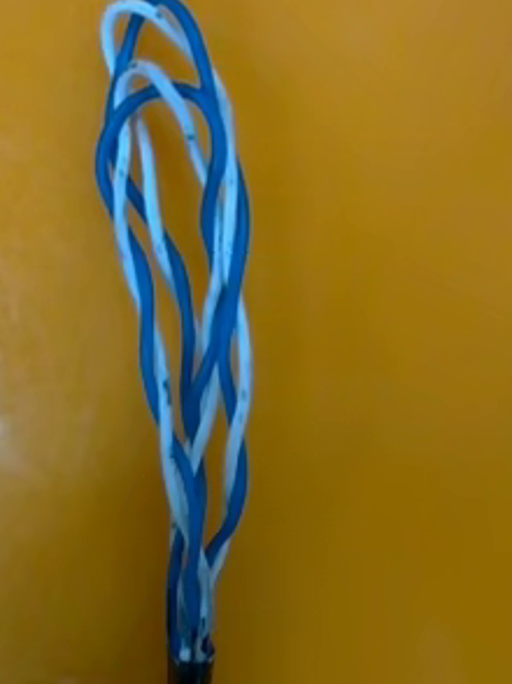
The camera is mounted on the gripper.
Question: How far away does pixel (415, 657) sit from the point where this was shot?
1. 0.028 metres
2. 0.094 metres
3. 0.051 metres
4. 0.172 metres
Answer: 2

Question: How far away does pixel (22, 371) sit from the point where this was shot?
1. 0.294 metres
2. 0.160 metres
3. 0.087 metres
Answer: 3

Question: How far away does pixel (19, 8) sit from the point where this was shot?
1. 0.050 metres
2. 0.080 metres
Answer: 2

Question: How far away does pixel (226, 536) sit from the point where this was shot?
1. 0.153 metres
2. 0.090 metres
Answer: 2

Question: How far away does pixel (285, 189) sit from the point where this was shot?
1. 0.283 metres
2. 0.154 metres
3. 0.084 metres
4. 0.522 metres
Answer: 3

